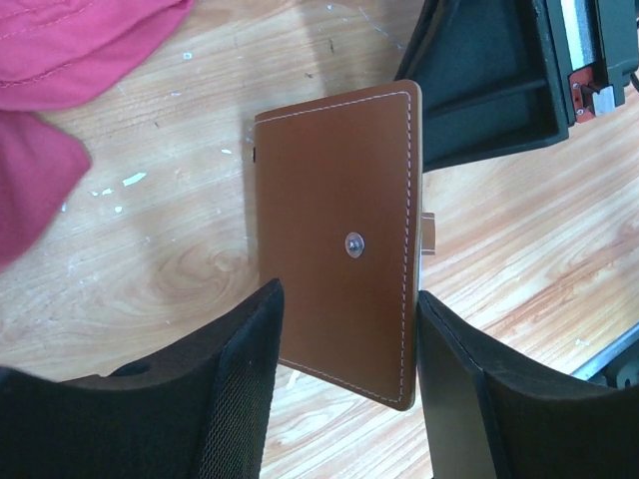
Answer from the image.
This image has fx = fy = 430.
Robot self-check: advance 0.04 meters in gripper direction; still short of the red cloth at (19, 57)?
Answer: yes
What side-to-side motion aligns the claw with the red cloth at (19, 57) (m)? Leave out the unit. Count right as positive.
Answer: -0.113
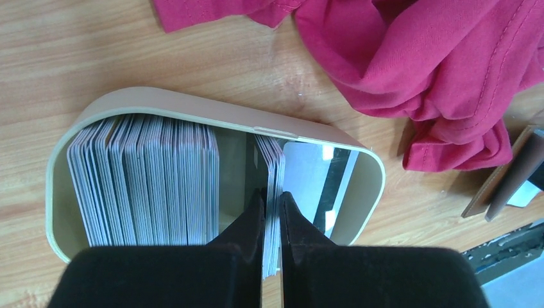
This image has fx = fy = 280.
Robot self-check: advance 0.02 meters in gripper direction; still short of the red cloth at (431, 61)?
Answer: yes
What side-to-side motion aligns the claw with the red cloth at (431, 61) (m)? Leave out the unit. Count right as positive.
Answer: 0.070
